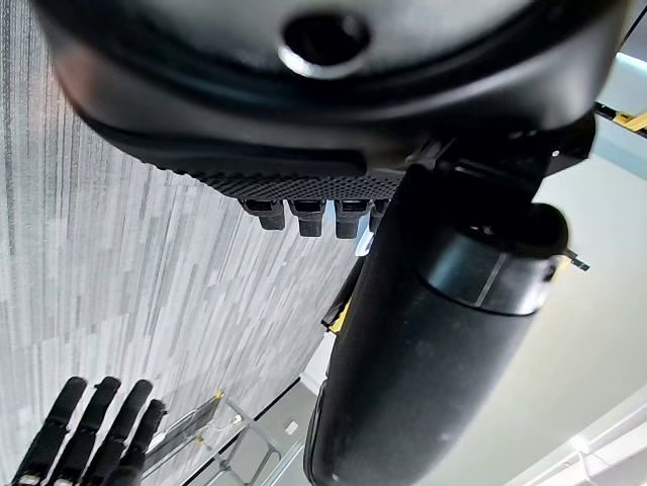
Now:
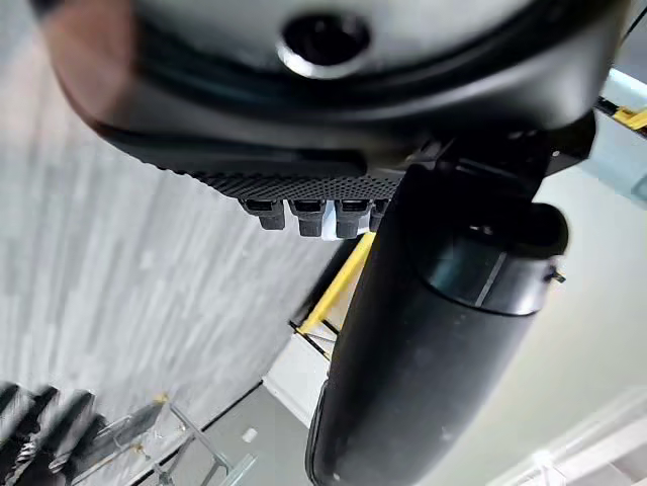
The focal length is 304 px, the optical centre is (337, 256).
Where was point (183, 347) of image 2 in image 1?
[236, 349]
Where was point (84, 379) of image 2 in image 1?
[165, 378]
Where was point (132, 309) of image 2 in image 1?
[201, 319]
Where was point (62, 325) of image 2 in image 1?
[153, 335]
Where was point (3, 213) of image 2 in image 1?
[122, 255]
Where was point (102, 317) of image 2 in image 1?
[180, 327]
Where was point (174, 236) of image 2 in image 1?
[232, 257]
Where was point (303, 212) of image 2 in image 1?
on the gripper
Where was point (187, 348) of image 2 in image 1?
[239, 350]
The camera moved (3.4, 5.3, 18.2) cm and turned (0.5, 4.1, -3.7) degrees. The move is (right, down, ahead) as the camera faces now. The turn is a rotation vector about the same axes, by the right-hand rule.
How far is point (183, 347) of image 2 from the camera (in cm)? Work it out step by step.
In image 1: (236, 349)
Lens distortion: small
Without the rotation = (236, 349) rotated by (-0.5, -4.1, 3.7) degrees = (205, 347)
Shift in x = 205 - 183 = 22 px
Pixels from centre = 205 - 337 = -132 px
Depth = (focal length · move right - pixels from centre · move ahead) / shift = (304 · 3.4 - (-132) · 18.2) / 22 = (1033.6 - (-2402.4)) / 22 = 3436 / 22 = 156.2 cm
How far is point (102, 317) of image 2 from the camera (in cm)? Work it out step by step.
In image 1: (180, 327)
Lens distortion: small
Without the rotation = (180, 327) rotated by (-0.5, -4.1, 3.7) degrees = (146, 321)
Shift in x = 146 - 102 = 44 px
Pixels from centre = 146 - 337 = -191 px
Depth = (focal length · move right - pixels from centre · move ahead) / shift = (304 · 3.4 - (-191) · 18.2) / 44 = (1033.6 - (-3476.2)) / 44 = 4509.8 / 44 = 102.5 cm
